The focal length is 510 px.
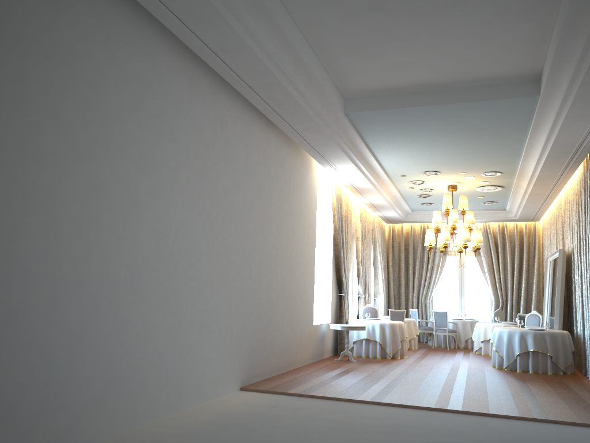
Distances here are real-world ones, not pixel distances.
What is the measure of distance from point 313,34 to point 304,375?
5.51m

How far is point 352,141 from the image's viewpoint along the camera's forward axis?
377 inches

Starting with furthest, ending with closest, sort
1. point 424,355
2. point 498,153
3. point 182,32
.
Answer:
point 424,355 > point 498,153 > point 182,32

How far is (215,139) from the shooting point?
677 cm

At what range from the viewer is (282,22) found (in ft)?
18.8

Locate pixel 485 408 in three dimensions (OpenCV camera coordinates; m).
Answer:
(2.44, 2.39, 6.54)

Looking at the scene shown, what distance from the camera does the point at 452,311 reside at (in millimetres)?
23601

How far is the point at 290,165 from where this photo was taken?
31.2 feet

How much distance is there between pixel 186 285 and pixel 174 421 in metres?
1.50

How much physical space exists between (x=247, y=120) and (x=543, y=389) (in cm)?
638

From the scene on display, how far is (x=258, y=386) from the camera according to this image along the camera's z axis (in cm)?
756

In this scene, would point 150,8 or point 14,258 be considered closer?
point 14,258

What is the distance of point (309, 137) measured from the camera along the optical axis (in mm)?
8839

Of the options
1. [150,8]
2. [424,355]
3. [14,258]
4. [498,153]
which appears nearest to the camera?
[14,258]

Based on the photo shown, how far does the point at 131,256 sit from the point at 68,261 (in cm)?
84

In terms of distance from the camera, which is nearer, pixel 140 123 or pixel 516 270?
pixel 140 123

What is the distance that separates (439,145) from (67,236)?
24.5 ft

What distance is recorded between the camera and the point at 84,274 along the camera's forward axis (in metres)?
4.48

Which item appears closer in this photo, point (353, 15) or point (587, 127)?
point (353, 15)

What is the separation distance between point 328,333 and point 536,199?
6517 millimetres

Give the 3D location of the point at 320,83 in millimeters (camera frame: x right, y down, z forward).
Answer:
(356, -1919, 7104)

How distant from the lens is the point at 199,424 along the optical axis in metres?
5.36

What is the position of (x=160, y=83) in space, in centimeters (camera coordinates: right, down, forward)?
(-148, -152, 561)
